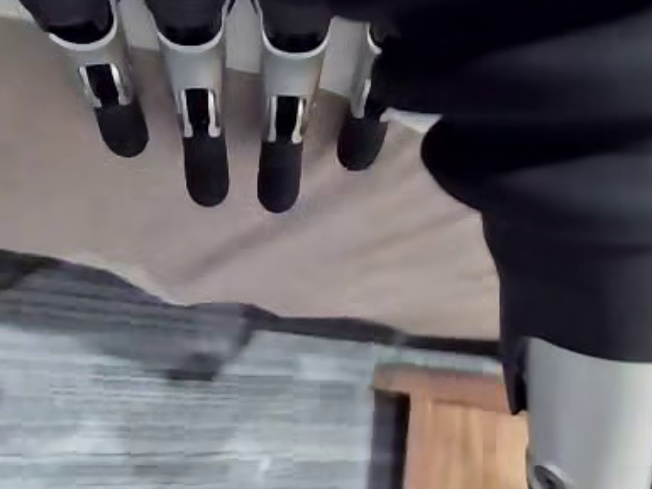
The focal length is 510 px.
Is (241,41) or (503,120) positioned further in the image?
(241,41)

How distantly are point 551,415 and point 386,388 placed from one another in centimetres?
77.6

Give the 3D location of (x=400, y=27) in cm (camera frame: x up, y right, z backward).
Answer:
(2.6, 0.9, -6.2)

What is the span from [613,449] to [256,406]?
0.70 meters

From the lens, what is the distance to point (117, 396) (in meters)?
0.64

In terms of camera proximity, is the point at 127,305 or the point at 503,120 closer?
the point at 503,120

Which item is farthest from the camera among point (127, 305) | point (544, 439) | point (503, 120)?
point (127, 305)

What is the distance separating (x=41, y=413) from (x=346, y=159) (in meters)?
0.60

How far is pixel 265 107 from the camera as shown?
0.15m

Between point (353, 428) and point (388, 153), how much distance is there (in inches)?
27.85

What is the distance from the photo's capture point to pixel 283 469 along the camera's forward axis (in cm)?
75.3

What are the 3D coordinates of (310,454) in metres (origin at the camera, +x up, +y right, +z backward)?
(-0.314, -0.024, -0.772)

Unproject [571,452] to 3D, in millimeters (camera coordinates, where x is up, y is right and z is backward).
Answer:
(-33, 39, -84)

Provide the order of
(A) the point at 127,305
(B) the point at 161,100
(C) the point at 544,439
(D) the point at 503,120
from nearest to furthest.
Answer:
1. (D) the point at 503,120
2. (C) the point at 544,439
3. (B) the point at 161,100
4. (A) the point at 127,305

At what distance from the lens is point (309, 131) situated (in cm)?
15.8

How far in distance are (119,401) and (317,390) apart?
0.28 metres

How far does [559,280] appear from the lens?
0.230 ft

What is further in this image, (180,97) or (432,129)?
(180,97)

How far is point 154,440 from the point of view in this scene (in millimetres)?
666

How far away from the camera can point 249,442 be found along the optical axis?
2.389 feet

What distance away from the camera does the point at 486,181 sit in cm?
6.6

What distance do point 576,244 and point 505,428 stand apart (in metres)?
0.75

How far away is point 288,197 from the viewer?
0.552 ft
